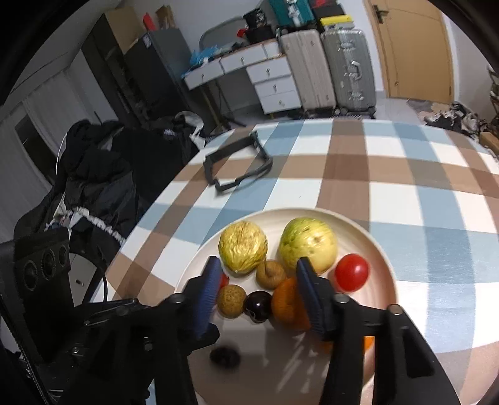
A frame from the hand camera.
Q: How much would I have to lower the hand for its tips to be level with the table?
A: 5.4 cm
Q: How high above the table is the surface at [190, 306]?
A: 9.8 cm
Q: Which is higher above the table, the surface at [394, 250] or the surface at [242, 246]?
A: the surface at [242, 246]
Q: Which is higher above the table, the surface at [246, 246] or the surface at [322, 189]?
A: the surface at [246, 246]
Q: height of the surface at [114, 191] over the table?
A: 2.9 cm
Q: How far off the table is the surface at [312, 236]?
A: 4.9 cm
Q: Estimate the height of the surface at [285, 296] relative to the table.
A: 4.0 cm
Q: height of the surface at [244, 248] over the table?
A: 4.3 cm
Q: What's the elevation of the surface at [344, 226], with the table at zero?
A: 2.4 cm
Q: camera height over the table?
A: 16.8 cm
